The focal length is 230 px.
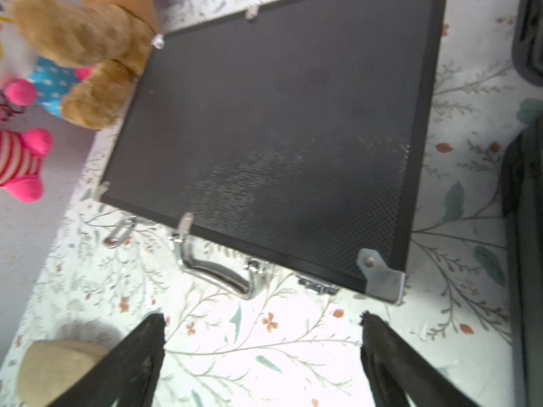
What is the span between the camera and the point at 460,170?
167 mm

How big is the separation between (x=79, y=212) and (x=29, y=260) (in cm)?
12.0

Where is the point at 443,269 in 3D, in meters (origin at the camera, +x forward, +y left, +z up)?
(0.158, -0.115, -0.041)

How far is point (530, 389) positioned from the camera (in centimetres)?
12.5

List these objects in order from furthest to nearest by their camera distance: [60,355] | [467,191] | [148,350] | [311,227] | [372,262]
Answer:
1. [60,355]
2. [467,191]
3. [311,227]
4. [372,262]
5. [148,350]

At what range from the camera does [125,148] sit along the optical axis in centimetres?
24.4

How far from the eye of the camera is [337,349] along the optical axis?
0.17 m

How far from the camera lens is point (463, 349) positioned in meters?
0.14

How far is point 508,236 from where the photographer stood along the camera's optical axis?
0.14 m

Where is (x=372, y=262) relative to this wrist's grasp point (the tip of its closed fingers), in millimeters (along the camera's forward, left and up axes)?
(24, -55, 21)

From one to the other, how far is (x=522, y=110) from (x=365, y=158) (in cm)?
12.3

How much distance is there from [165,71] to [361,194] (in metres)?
0.25

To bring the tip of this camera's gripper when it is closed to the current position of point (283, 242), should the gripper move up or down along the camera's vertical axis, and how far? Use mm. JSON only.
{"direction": "up", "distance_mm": 26}

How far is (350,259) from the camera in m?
0.13

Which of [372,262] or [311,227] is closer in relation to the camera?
[372,262]

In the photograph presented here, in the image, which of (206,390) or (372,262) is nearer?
(372,262)

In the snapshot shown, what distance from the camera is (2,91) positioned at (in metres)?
0.33

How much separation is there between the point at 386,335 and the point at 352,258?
49 millimetres

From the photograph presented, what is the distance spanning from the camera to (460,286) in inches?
5.98

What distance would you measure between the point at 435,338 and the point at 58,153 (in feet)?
1.88

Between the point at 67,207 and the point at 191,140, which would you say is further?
the point at 67,207

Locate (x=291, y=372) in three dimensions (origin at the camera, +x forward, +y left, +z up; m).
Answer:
(0.180, -0.015, -0.122)

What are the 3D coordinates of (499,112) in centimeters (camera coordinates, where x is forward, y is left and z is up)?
(16.6, -16.1, 6.0)

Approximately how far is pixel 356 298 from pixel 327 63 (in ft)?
0.53

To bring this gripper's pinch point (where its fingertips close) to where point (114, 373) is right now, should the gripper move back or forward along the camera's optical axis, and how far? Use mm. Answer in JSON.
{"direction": "back", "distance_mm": 32}

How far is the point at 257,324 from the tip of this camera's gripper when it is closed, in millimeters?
116

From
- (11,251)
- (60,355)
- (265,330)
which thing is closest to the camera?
(265,330)
